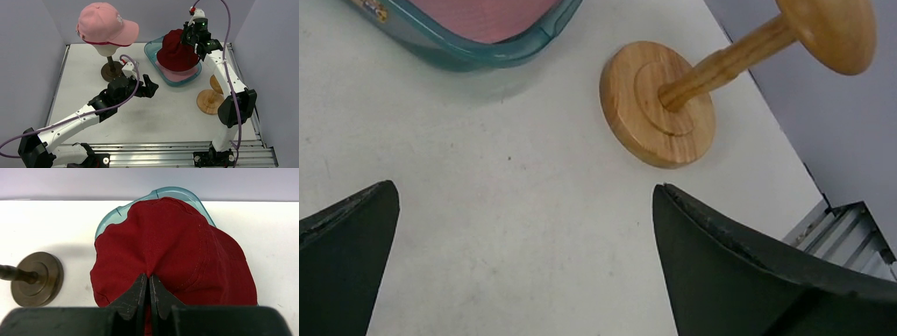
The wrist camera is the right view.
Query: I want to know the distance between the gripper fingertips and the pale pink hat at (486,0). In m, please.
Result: It's 0.281 m.
